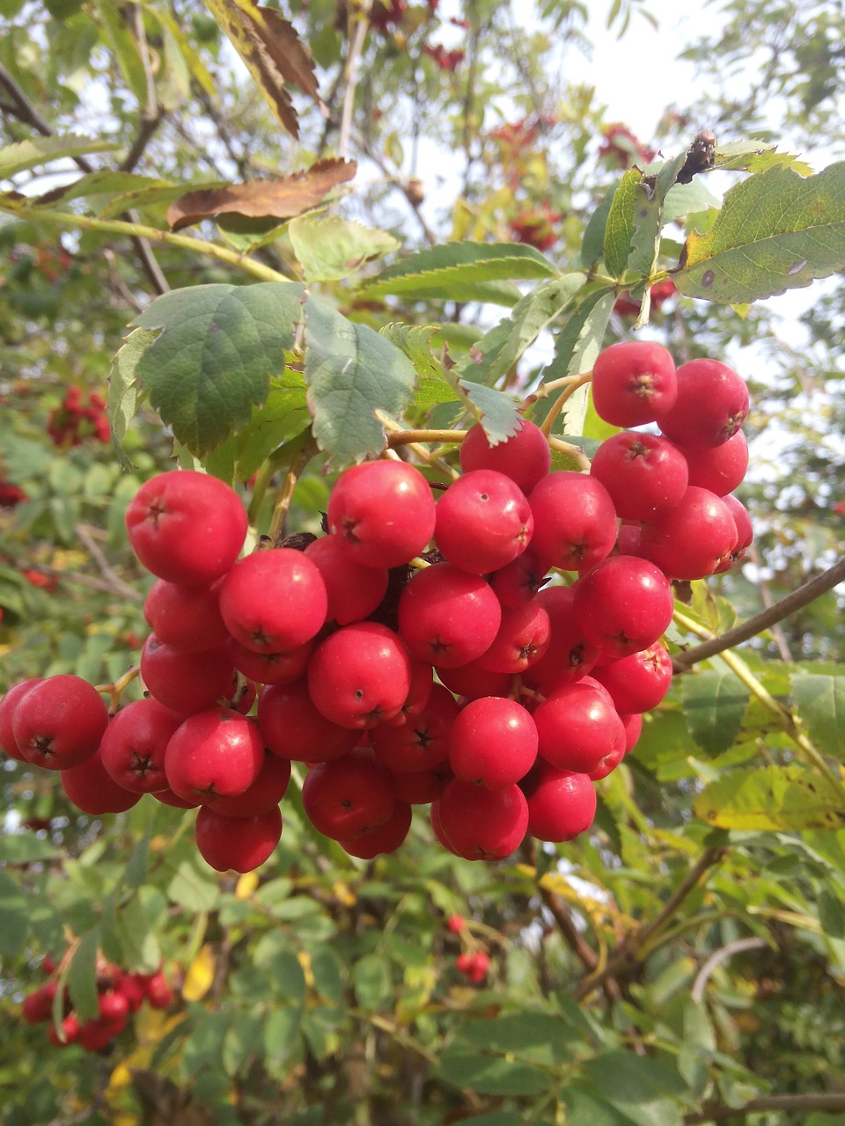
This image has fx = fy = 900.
From the look of it, the brown dried leaf at 261,195 is 11.1 cm from the camera.
Seen from the camera, the bright red fruit at 186,526 lies at a depth of 6.5 cm.
Seen from the camera, the small green leaflet at 465,272 lies at a depth of 10.7 cm.
In the depth comparison of point 253,26 and point 65,709, the closer one is point 65,709.
The photo places point 253,611 at a depth of 6.4 cm.
The photo places point 140,775 at a depth of 7.3 cm.
